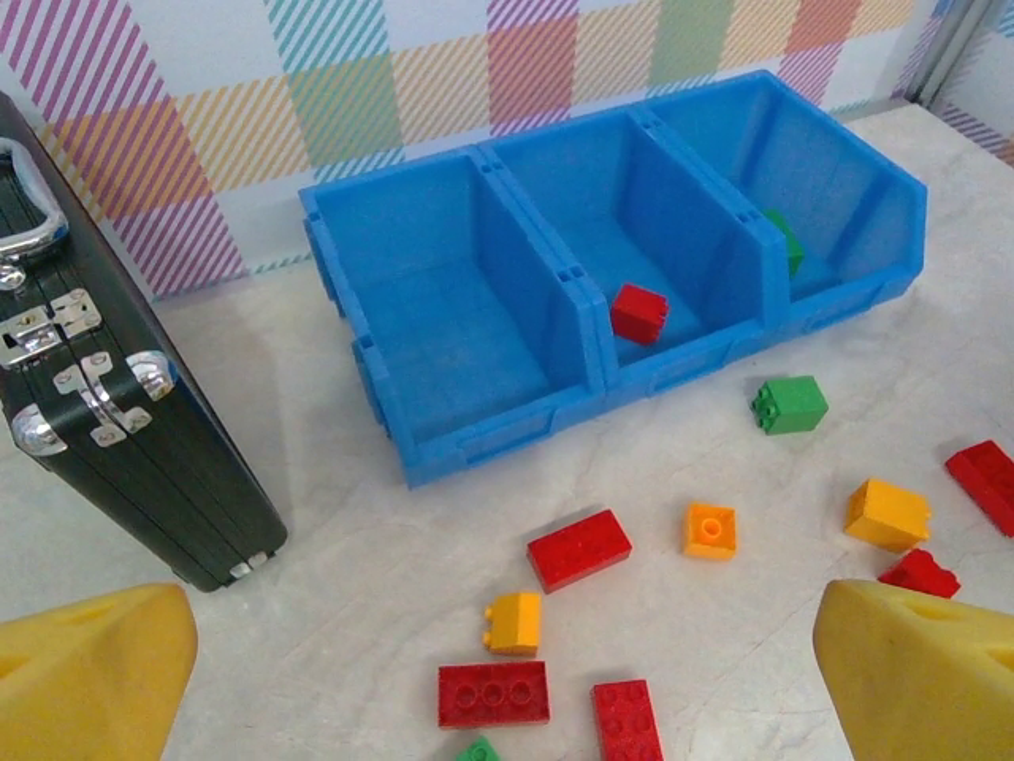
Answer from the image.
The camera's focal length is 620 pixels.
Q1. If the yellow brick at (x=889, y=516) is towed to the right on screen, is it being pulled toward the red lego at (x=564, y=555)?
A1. No.

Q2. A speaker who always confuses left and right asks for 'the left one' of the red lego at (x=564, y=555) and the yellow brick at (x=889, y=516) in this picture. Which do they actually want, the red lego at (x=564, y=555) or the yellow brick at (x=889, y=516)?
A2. The yellow brick.

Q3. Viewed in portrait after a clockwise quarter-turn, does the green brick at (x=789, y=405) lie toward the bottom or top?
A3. Bottom.

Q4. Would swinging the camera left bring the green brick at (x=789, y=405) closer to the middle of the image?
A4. No.

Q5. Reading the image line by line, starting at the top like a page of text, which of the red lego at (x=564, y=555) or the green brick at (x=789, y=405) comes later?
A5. The red lego.

